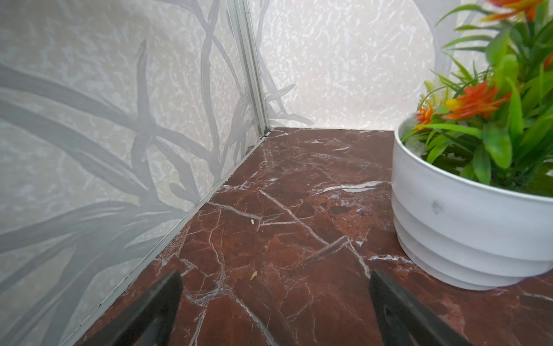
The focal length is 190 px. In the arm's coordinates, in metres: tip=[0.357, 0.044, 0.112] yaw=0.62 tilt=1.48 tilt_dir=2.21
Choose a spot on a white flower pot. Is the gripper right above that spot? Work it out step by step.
White flower pot: at (467, 221)
Where the gripper would land: below the picture
Offset right in the picture: about 0.117 m
Offset up in the picture: about 0.032 m
Picture right, in the arm's axes = (cos(yaw), sin(yaw)) = (cos(0.62), sin(0.62)) = (0.814, 0.581)
Picture up, in the arm's axes = (-sin(yaw), cos(yaw)) = (-0.581, 0.814)
Move = offset right * picture right + offset up * picture up = 0.117 * (0.814, 0.581) + 0.032 * (-0.581, 0.814) = (0.077, 0.094) m
New position = tip + move = (0.357, 0.044) + (0.077, 0.094) = (0.434, 0.138) m
Distance to move = sqrt(0.077^2 + 0.094^2) = 0.122 m
Lined up (within 0.02 m)? 0.122 >= 0.02, so no
